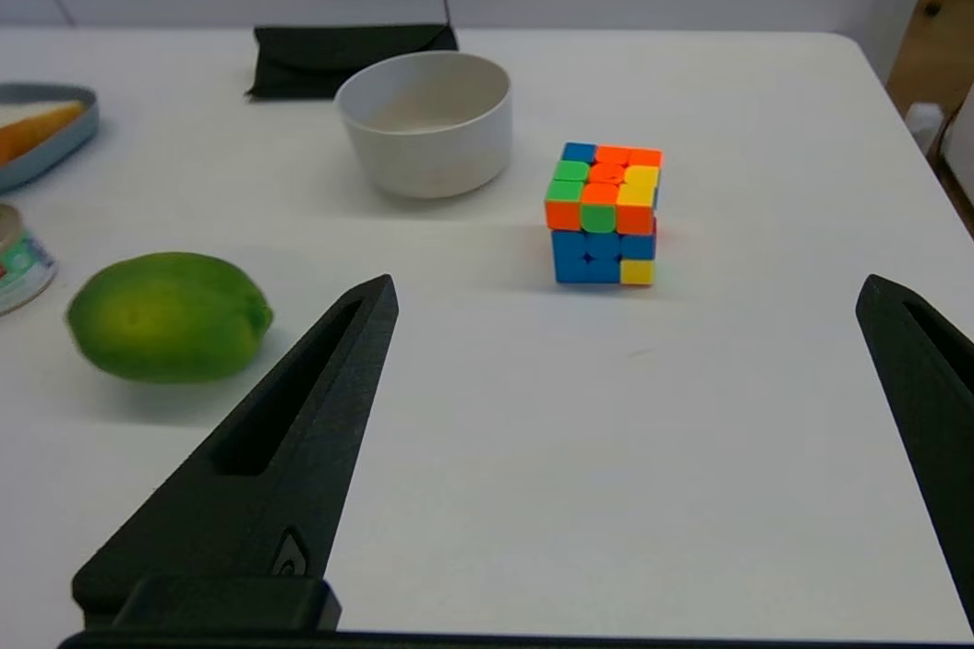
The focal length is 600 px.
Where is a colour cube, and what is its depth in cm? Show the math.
Location: (603, 190)
Opposite edges: (596, 282), (606, 145)
Apparent span = sqrt((606 - 596)^2 + (282 - 145)^2) = 137 px
Physical span: about 7.7 cm
Depth = focal length * physical span / apparent span = 600 * 7.7 / 137 = 33.7 cm
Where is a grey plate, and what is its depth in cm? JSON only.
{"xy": [37, 161], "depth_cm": 42.6}
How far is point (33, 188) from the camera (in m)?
0.423
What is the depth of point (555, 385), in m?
0.299
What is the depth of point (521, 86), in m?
0.527
